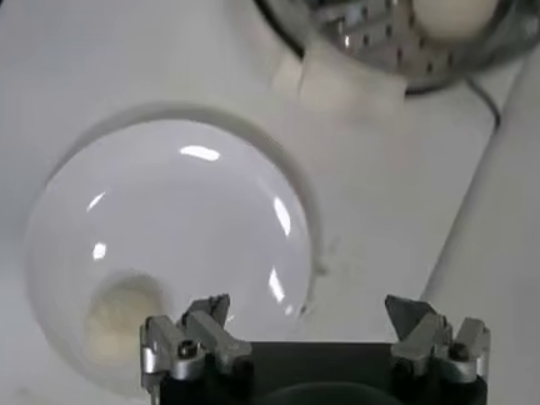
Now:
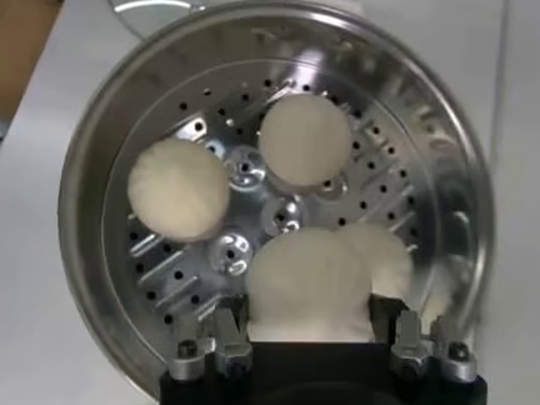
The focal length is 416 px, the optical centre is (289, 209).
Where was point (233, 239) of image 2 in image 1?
out of view
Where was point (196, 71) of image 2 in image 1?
out of view
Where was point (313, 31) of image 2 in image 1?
out of view
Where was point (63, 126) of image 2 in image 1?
out of view
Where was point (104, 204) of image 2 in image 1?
out of view
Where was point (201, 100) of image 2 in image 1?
out of view
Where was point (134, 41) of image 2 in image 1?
out of view
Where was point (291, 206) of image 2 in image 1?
out of view
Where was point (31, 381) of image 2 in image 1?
[111, 58]
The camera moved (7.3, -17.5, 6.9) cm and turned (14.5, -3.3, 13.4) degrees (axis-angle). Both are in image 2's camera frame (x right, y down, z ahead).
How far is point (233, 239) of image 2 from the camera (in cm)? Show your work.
Match in image 1: out of view, so can't triangulate
Estimated depth: about 33.4 cm
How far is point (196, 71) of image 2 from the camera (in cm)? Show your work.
Match in image 1: out of view, so can't triangulate
Estimated depth: about 34.3 cm
